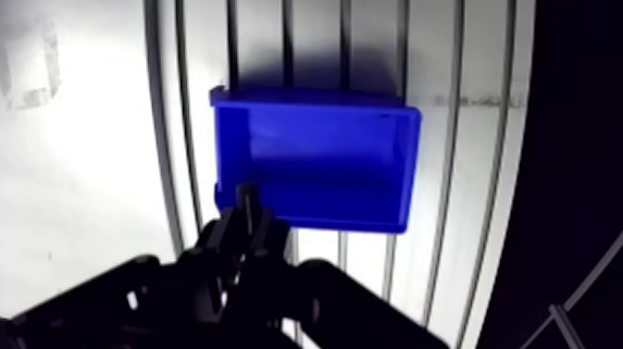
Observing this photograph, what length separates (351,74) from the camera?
35.7 cm

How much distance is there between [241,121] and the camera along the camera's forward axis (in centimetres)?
37.0

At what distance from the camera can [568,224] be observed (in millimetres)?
1379

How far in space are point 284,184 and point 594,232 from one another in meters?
1.545

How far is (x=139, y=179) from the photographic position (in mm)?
399

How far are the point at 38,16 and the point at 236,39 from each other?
217 millimetres

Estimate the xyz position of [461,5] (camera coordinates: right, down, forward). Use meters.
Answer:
(0.132, -0.150, 0.331)

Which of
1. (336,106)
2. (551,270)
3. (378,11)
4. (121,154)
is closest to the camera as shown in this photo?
(336,106)

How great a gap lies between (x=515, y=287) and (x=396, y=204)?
1.459m

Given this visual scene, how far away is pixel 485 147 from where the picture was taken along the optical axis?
1.218 feet

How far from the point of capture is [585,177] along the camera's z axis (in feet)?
4.257

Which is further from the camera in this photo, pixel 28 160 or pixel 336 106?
pixel 28 160

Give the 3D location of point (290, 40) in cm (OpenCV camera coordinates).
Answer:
(-1.9, -11.9, 35.8)

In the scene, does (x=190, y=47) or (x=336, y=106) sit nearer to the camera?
(x=336, y=106)

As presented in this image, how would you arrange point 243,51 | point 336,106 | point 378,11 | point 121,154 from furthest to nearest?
point 121,154 > point 243,51 > point 378,11 > point 336,106

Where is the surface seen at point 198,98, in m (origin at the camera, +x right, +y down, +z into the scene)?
(-0.106, -0.071, 0.375)

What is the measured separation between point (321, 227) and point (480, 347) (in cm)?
169.7

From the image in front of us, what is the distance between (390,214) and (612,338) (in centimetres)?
203.4

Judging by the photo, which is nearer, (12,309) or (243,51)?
(243,51)

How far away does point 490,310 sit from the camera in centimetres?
156.9

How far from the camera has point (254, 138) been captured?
0.385 metres

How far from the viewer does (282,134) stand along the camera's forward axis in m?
0.381

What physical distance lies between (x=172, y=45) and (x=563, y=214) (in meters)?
1.500
